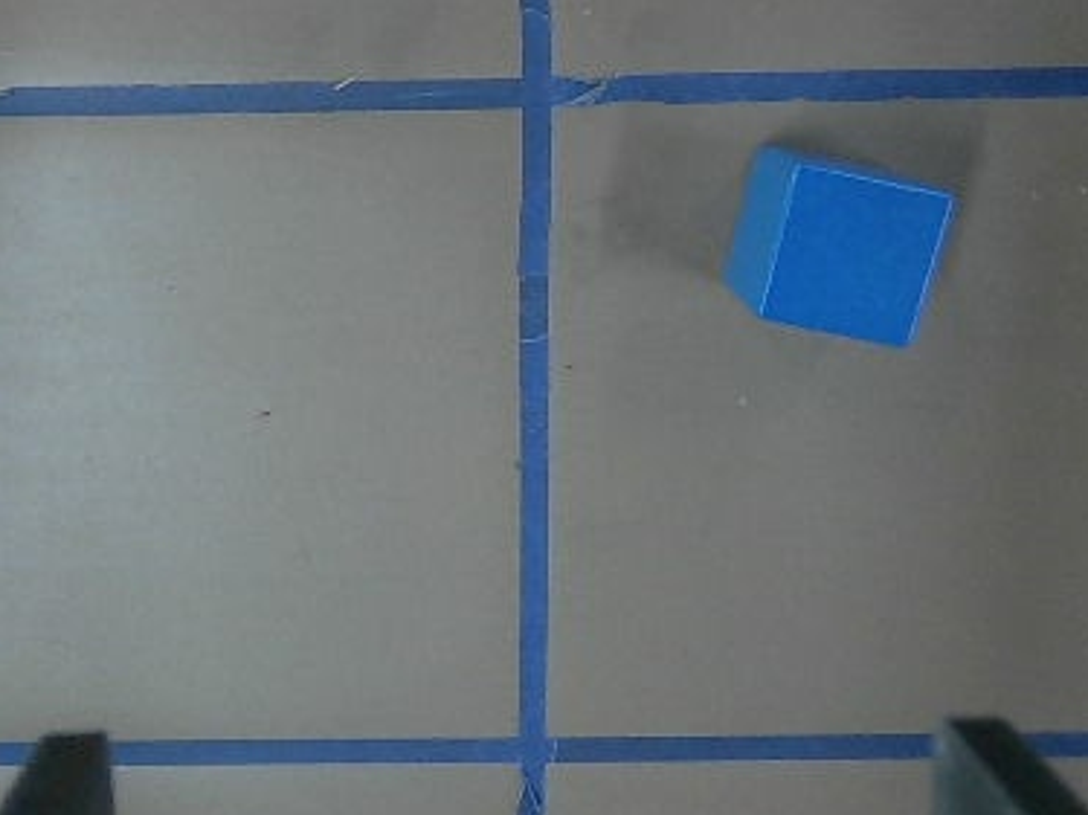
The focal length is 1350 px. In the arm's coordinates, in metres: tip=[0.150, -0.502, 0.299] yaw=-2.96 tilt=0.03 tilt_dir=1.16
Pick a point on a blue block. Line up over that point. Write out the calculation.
Blue block: at (837, 242)
Going straight down, the gripper lands at: (466, 321)
Gap right in the image ≈ 0.110 m
Gap up in the image ≈ 0.031 m
Image right, in the arm's axes = (cos(yaw), sin(yaw)) = (cos(-2.96), sin(-2.96)) = (-0.984, -0.181)
Image up, in the arm's axes = (-sin(yaw), cos(yaw)) = (0.181, -0.984)
Move = gap right × image right + gap up × image up = 0.110 × (-0.984, -0.181) + 0.031 × (0.181, -0.984) = (-0.103, -0.050) m
Target = tip + move = (0.150, -0.502) + (-0.103, -0.050) = (0.047, -0.552) m
Length of the move = √((-0.103)² + (-0.050)²) = 0.114 m
Lined up before the move (within 0.02 m)? 0.114 ≥ 0.02, so no
